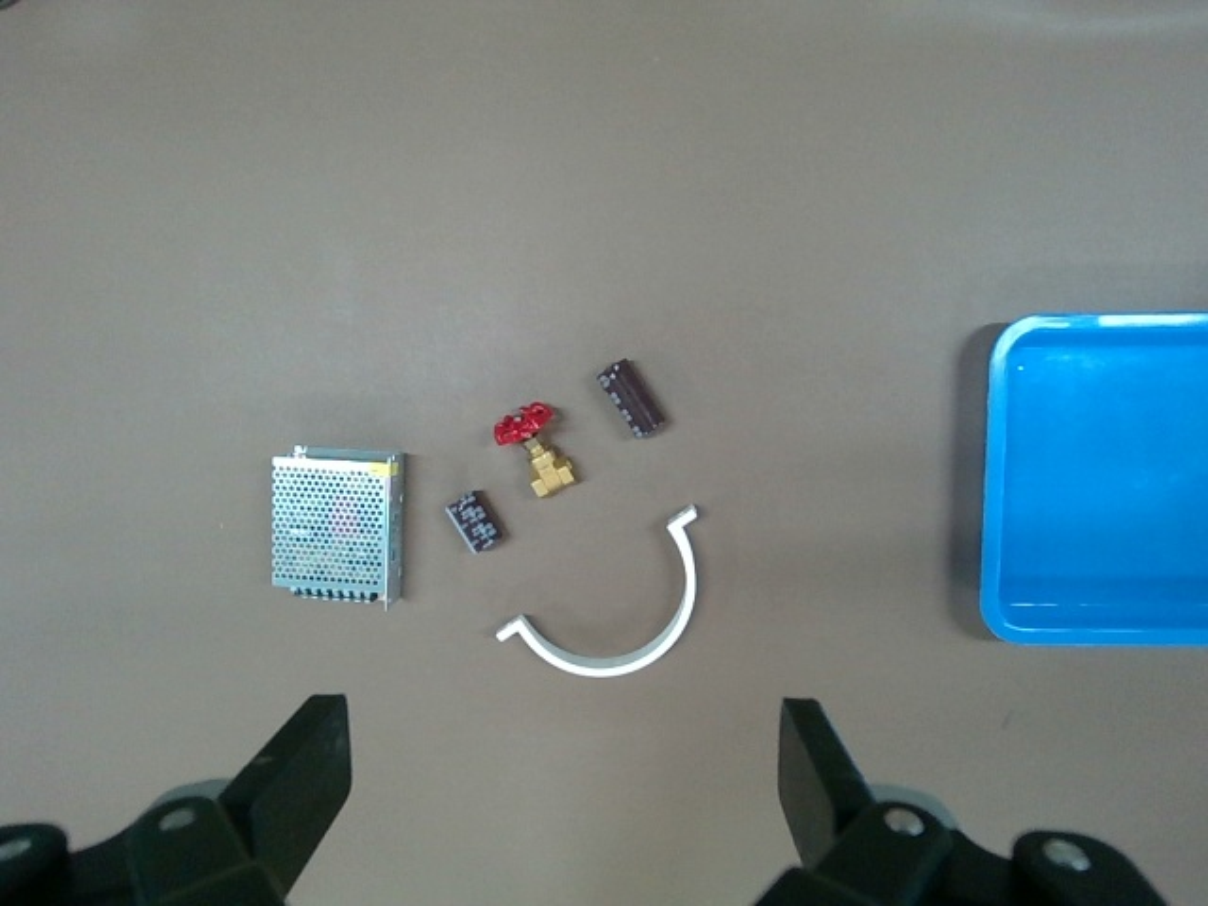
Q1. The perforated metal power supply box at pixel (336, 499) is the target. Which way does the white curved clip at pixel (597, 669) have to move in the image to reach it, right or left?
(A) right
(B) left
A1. B

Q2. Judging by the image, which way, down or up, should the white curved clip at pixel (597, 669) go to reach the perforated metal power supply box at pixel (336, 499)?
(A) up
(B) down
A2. A

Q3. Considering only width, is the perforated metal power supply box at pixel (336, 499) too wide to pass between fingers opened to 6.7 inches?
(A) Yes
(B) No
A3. B

